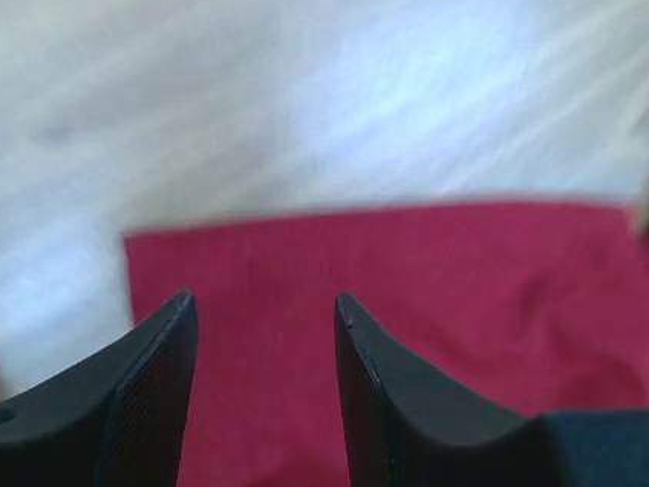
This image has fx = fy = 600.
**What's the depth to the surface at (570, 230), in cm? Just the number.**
22

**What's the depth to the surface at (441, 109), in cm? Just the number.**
20

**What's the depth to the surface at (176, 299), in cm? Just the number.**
14

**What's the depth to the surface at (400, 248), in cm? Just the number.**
20

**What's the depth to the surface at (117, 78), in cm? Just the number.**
18

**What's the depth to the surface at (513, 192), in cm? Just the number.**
21

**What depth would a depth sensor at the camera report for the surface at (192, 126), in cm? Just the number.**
19

